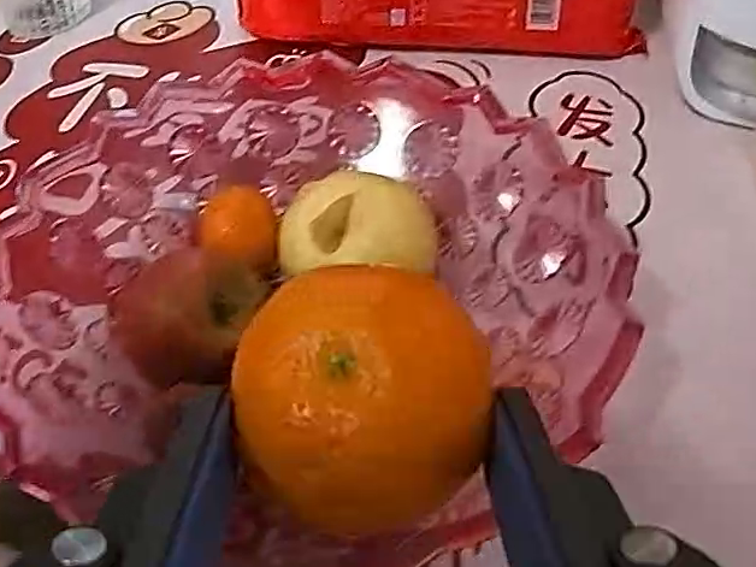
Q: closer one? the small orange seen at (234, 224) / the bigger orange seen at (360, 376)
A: The bigger orange.
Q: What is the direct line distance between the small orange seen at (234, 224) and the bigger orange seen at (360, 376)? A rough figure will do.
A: 23 cm.
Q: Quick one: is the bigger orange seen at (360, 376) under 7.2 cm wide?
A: Yes.
